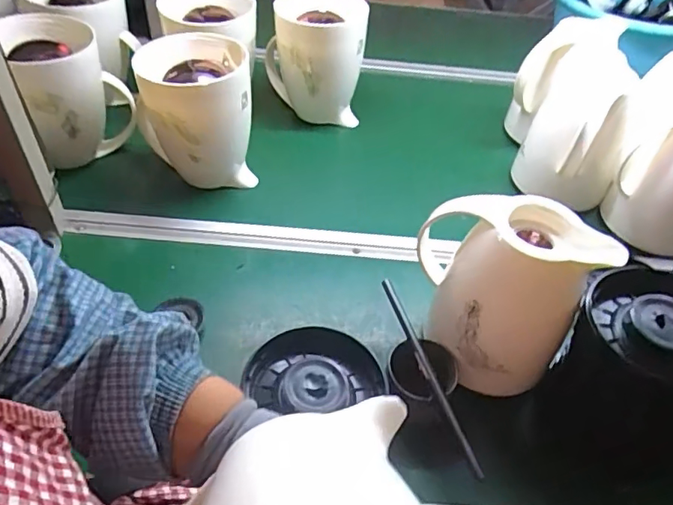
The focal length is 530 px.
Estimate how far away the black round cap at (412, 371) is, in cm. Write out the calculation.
Edge pixels: (387, 370), (457, 370)
Real span: about 7.4 cm
Apparent span = 457 - 387 = 70 px
Distance from the camera = focal length * real span / apparent span = 530 * 7.4 / 70 = 56.0 cm
